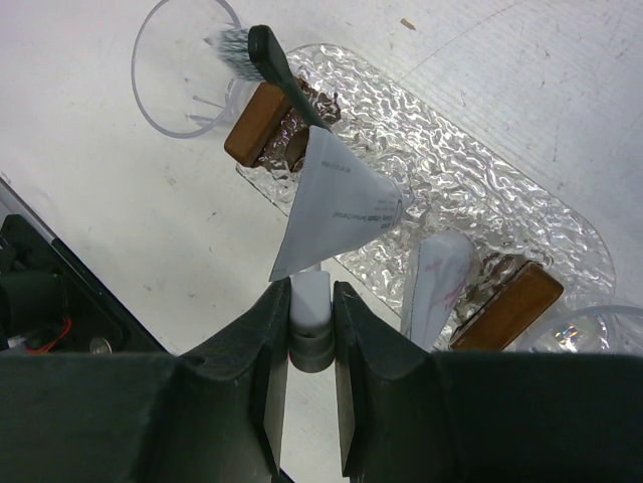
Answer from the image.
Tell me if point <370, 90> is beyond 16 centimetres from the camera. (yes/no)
yes
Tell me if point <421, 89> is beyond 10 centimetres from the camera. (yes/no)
yes
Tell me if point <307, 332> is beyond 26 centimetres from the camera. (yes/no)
no
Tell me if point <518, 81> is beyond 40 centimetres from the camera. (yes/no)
no
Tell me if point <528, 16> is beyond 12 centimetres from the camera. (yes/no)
yes
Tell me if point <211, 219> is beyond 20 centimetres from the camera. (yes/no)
yes
